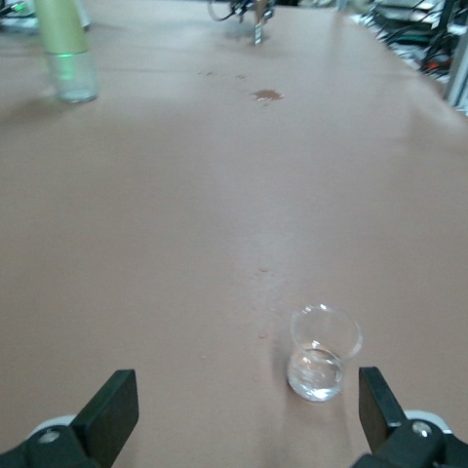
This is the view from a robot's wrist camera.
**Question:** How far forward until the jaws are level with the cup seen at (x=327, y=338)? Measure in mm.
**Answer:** 167 millimetres.

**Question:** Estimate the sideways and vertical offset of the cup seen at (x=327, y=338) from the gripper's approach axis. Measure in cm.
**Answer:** Right by 5.9 centimetres, down by 5.2 centimetres.

